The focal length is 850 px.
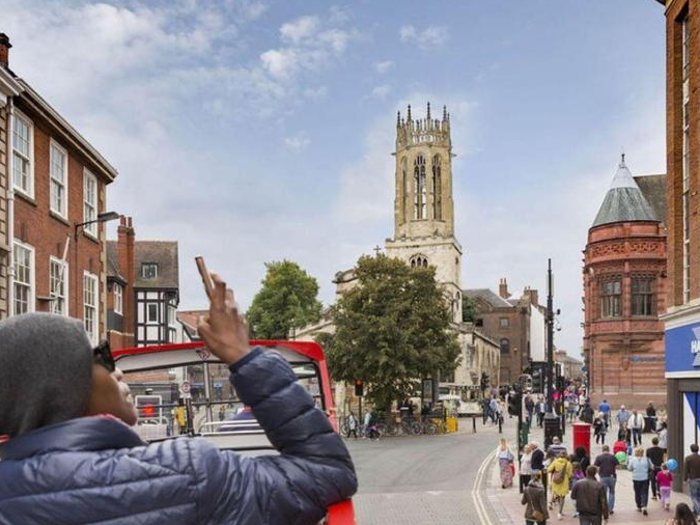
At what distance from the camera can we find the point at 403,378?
45899mm

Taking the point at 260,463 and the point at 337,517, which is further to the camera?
the point at 337,517

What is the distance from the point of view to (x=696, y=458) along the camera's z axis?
700 inches

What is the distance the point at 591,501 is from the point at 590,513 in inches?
8.1

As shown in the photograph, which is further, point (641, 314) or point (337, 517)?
point (641, 314)

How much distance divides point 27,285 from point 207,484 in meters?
18.6

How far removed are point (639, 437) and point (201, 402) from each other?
28.8 m

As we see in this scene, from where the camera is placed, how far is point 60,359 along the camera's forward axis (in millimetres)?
1956

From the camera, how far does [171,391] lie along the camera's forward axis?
24.8 feet

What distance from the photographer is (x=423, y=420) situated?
153 feet

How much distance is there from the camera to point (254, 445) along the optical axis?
7201 mm

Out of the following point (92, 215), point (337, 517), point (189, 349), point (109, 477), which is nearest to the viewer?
point (109, 477)

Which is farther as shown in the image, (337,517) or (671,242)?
(671,242)

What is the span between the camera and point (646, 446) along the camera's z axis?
113ft

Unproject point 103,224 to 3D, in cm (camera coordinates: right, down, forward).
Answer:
(-747, -115, 2569)

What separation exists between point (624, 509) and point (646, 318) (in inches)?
1202

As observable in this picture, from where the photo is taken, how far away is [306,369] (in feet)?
26.5

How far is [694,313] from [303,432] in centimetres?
2056

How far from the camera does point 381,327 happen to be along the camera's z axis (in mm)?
45295

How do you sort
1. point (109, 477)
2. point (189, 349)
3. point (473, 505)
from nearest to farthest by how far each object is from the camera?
point (109, 477) → point (189, 349) → point (473, 505)

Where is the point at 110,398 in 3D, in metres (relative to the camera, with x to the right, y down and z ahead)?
(-0.59, 0.34, 2.09)

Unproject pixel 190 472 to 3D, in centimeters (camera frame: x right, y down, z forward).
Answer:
(-36, 47, 189)

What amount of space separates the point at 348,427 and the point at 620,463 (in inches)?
773
